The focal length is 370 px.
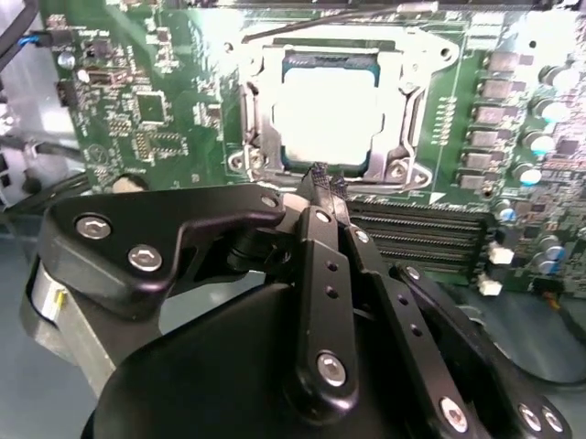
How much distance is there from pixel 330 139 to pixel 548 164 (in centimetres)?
9.9

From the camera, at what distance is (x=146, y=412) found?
51mm

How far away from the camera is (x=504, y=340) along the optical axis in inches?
6.77

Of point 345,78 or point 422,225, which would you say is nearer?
point 345,78

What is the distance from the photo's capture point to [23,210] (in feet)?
0.795

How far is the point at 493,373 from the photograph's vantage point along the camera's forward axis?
8.6 cm

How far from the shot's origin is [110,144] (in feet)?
0.667

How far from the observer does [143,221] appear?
8.0 cm

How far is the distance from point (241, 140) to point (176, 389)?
0.146m

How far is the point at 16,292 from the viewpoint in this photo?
0.652 ft

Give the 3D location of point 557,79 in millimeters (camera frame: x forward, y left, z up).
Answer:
(139, -103, 54)

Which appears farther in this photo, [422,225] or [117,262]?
[422,225]

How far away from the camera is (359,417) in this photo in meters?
0.064

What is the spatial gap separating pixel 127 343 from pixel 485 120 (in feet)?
0.509

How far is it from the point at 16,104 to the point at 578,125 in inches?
11.72

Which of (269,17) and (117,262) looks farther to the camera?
(269,17)

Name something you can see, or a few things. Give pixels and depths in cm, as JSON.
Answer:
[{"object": "thin silvery metal cover plate", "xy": [403, 113], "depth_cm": 16.0}, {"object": "flat square silver-topped chip", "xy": [329, 104], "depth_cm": 16.1}]

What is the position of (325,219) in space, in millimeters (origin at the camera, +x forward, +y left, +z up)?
(120, -11, 0)
